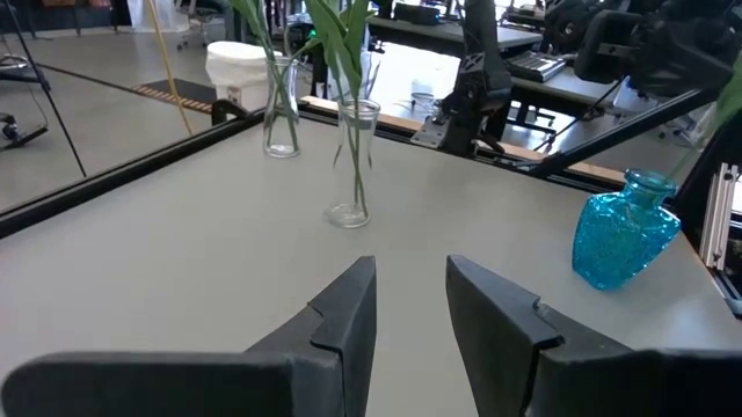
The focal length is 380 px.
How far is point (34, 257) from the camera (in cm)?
34.6
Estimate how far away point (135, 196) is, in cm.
44.9
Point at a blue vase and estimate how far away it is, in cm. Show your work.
Location: (627, 227)
Endpoints: (576, 271), (670, 182)
Apparent span = sqrt((670 - 576)^2 + (271 - 182)^2) = 129 px
Real span ≈ 12.8 cm
Depth = focal length * real span / apparent span = 380 * 12.8 / 129 = 37.7 cm
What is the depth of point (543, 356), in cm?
5.7
